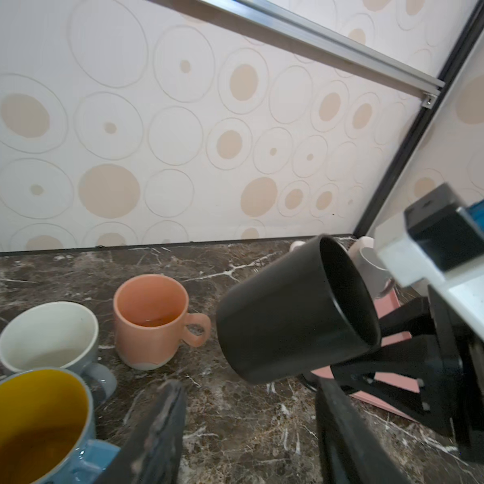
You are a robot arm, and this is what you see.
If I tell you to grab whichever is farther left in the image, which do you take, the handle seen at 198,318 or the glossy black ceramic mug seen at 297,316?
The handle.
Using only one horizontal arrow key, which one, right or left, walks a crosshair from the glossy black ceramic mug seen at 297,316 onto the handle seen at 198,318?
Left.
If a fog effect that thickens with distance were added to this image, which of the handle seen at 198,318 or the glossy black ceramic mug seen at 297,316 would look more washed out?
The handle.
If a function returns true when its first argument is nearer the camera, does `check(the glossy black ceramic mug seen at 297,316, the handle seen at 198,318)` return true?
Yes.
